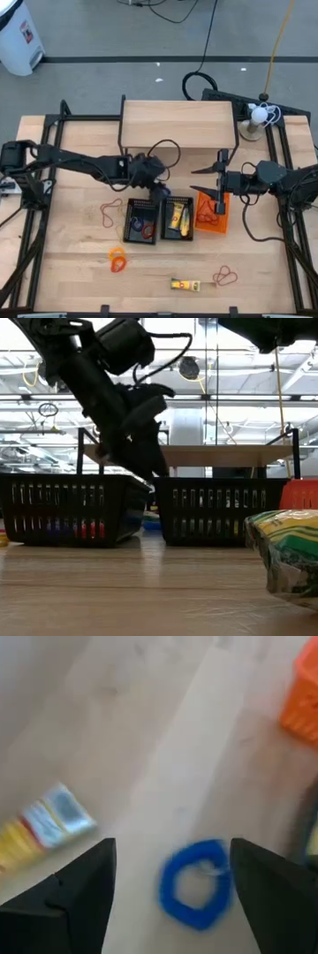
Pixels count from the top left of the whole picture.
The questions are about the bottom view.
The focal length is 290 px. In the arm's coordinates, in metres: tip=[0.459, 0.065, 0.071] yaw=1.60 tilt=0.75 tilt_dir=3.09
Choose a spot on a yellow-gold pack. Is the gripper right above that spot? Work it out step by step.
Yellow-gold pack: pixel (7, 853)
Where the gripper would land: (154, 874)
Gap right in the image ~ -0.091 m
Gap up in the image ~ 0.012 m
Image right, in the arm's axes = (cos(yaw), sin(yaw)) = (cos(1.60), sin(1.60)) = (-0.029, 1.000)
Image up, in the arm's axes = (-sin(yaw), cos(yaw)) = (-1.000, -0.029)
Move = gap right * image right + gap up * image up = -0.091 * (-0.029, 1.000) + 0.012 * (-1.000, -0.029) = (-0.009, -0.091) m
New position = tip + move = (0.459, 0.065) + (-0.009, -0.091) = (0.450, -0.026) m
Distance to move = sqrt((-0.009)**2 + (-0.091)**2) = 0.091 m
Lined up (within 0.02 m)? 0.091 >= 0.02, so no
